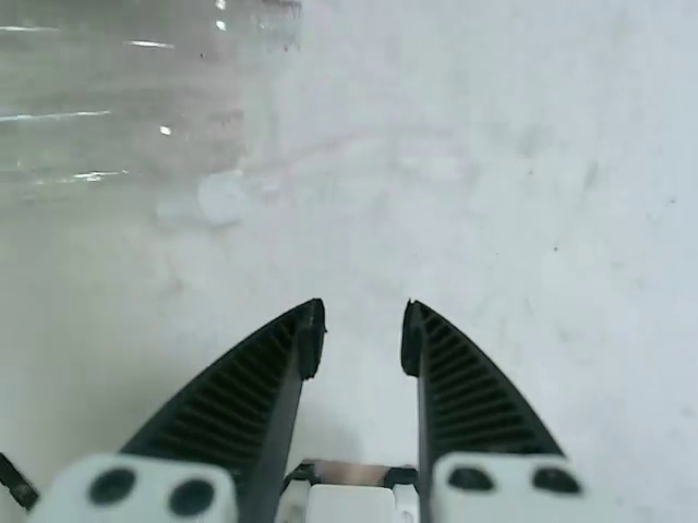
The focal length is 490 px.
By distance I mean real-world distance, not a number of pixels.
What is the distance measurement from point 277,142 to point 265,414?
16.0 cm

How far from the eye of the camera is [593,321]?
0.241 m

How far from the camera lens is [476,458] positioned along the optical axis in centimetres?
7.9

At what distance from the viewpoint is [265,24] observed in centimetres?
22.0

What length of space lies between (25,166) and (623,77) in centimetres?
28.0

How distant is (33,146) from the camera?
235 millimetres

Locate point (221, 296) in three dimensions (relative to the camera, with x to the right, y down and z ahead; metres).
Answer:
(-0.069, 0.018, 0.249)

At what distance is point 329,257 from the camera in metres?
0.240

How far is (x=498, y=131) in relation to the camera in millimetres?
226

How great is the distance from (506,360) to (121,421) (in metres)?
0.204

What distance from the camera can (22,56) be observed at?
227 millimetres

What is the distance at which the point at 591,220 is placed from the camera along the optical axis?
0.231 m

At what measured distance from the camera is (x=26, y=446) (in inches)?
10.49

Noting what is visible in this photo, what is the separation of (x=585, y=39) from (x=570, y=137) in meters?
0.042

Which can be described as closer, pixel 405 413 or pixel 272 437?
pixel 272 437

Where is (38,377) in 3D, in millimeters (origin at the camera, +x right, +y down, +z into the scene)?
(-167, 60, 257)

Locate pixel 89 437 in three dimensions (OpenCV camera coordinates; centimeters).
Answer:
(-14.4, 9.5, 26.5)

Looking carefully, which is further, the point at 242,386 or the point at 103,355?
the point at 103,355

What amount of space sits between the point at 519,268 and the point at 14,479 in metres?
0.292

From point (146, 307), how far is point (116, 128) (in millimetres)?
89

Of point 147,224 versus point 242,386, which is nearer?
point 242,386
